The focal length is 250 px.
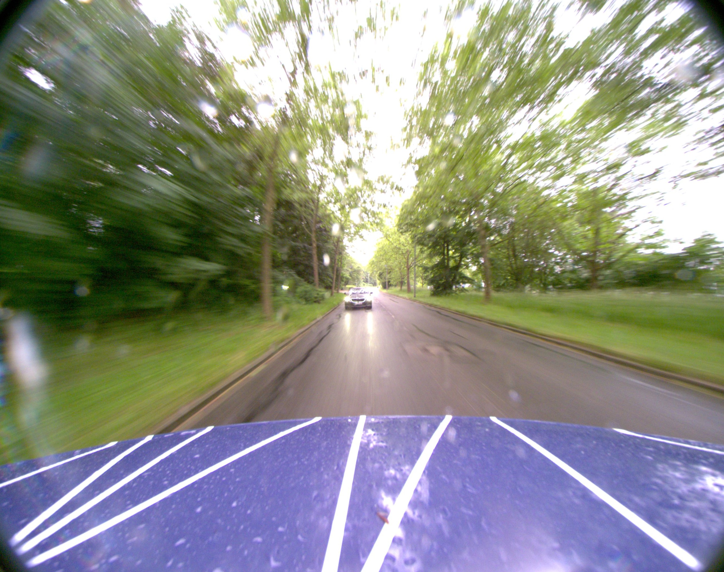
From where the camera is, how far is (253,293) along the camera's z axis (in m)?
14.3

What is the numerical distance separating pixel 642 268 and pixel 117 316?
3388cm

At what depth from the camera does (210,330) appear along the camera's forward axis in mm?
8152

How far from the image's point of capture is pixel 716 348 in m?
5.27

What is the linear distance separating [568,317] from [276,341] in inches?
420

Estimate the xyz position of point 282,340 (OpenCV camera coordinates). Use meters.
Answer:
(-2.28, 1.44, 7.18)

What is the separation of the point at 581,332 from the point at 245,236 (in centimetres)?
1070

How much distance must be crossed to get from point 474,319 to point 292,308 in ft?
32.8

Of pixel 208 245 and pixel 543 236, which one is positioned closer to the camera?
pixel 208 245

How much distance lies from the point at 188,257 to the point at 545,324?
1383 centimetres

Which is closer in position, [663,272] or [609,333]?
[609,333]

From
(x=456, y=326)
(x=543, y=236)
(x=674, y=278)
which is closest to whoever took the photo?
(x=456, y=326)

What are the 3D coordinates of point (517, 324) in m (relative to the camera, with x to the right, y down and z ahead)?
(5.42, 1.24, 8.96)

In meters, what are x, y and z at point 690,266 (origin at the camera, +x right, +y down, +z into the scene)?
(23.59, -1.60, 18.32)

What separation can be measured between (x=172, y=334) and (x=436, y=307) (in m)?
15.0

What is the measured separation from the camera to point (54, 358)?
4.61 meters

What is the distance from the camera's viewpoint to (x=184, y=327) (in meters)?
7.61

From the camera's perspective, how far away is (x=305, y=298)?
18977 millimetres

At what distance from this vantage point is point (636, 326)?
762 cm

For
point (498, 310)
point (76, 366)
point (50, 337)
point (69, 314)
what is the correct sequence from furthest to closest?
point (498, 310), point (69, 314), point (50, 337), point (76, 366)

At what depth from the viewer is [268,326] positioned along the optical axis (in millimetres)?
8959

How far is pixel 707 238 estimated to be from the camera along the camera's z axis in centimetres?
1893
